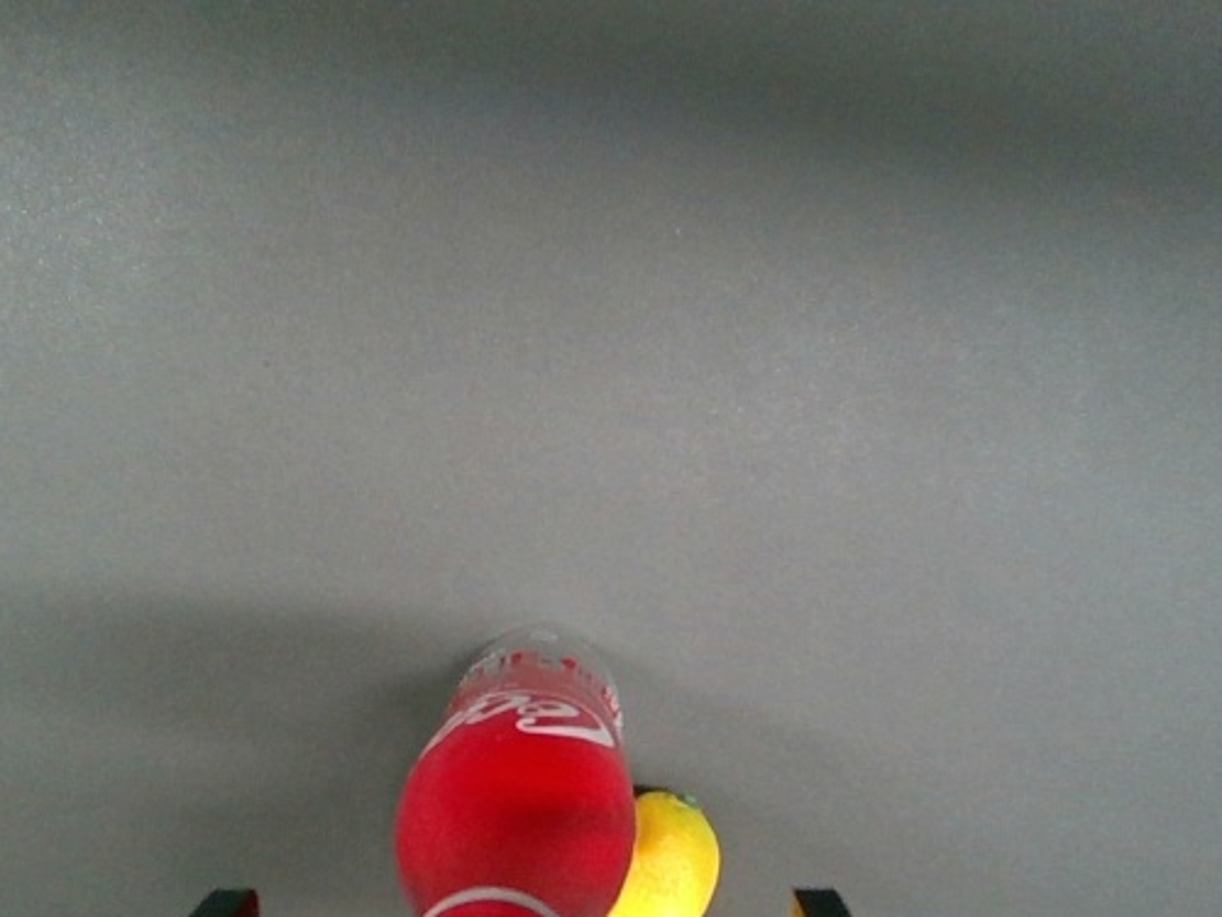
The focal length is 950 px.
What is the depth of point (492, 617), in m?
0.297
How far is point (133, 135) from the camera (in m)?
0.279
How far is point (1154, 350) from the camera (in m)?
0.290
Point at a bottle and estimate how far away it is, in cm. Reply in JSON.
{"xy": [516, 808], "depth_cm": 16.9}
